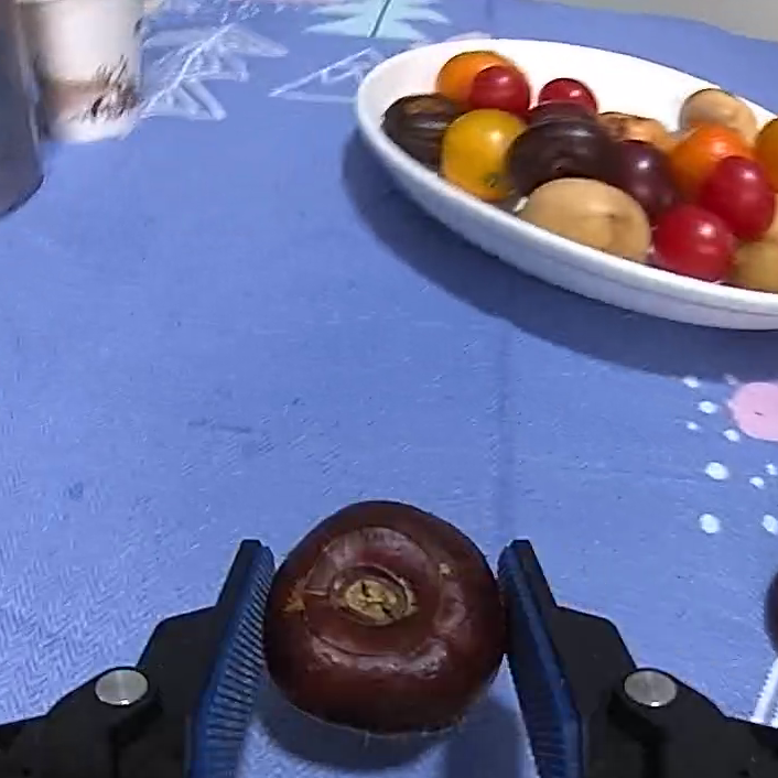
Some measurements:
Input: As the camera sees it, on which side, right or left, is the paper cup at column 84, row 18 free to be touched without a sideways swipe also catching the large dark fruit at column 384, row 614?
Output: Left.
Input: Seen from the camera, is the motion left or right when the hand shifts sideways from where the large dark fruit at column 384, row 614 is to where the paper cup is?
Output: Left.
Input: A robot must reject the incorrect claim about distance to the camera. Which does it reject: the paper cup is nearer or the large dark fruit at column 384, row 614 is nearer?
Output: The paper cup is nearer.
Input: With y measured upward from the image's bottom edge, which of the paper cup or the large dark fruit at column 384, row 614 comes first when sorting by y ascending?
Output: The large dark fruit.
Input: Would the white plate at column 635, row 87 be cut away before the middle if you cropped the photo bit by bit from its right side?
Output: Yes.
